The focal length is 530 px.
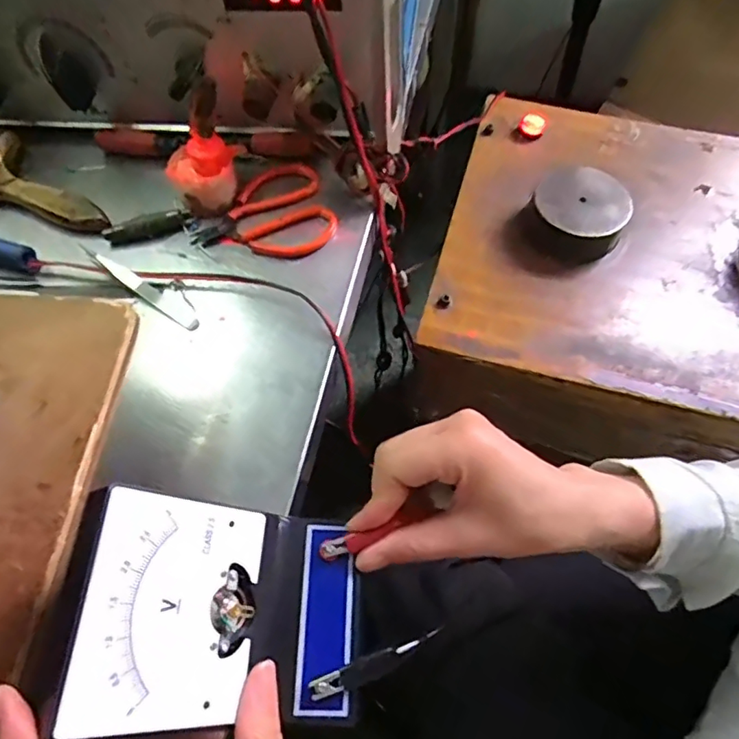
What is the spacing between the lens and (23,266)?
398 mm

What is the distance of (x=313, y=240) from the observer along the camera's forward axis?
0.406 meters

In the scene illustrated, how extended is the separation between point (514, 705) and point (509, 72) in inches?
57.14

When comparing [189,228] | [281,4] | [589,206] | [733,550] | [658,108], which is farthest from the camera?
[658,108]

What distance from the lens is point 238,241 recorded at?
0.405 meters

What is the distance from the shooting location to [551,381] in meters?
0.477

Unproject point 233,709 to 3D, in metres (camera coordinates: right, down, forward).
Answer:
(-0.060, 0.152, 0.237)

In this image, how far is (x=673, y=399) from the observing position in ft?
1.488

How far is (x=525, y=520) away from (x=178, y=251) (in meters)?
0.311

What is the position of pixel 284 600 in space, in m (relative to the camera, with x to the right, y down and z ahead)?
(-0.043, 0.118, 0.271)

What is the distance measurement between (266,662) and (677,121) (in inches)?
50.02

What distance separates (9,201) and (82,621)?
0.360m

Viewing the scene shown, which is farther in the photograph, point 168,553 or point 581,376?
point 581,376

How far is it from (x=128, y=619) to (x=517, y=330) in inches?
15.28

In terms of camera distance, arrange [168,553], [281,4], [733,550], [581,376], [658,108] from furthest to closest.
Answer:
[658,108], [581,376], [281,4], [733,550], [168,553]

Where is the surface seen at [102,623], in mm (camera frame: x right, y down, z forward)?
(-106, 102, 213)

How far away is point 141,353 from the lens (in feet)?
1.184

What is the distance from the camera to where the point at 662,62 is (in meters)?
1.070

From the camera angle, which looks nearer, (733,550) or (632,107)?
(733,550)

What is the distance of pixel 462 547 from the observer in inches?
10.52

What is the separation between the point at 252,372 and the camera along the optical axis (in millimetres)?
354

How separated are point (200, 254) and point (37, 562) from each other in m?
0.229
